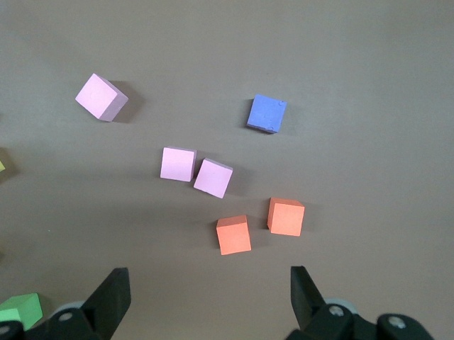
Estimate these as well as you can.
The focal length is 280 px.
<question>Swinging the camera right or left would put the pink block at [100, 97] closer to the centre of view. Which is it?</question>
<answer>left</answer>
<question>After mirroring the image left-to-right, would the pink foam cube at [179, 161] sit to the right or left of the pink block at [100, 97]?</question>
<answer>left</answer>
